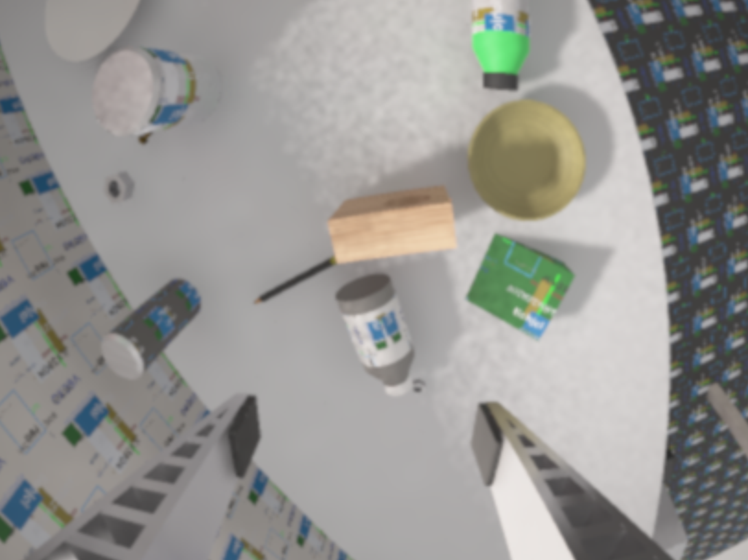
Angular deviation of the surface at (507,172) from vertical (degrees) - 88°
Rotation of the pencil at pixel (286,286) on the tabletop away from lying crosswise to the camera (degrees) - 29°
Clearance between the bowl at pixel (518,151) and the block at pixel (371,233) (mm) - 23 mm
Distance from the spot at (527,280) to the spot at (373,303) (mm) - 152 mm
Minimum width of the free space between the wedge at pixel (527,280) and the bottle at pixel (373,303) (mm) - 66 mm
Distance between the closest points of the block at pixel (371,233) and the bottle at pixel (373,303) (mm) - 41 mm
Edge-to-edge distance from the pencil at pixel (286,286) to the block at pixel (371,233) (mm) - 22 mm
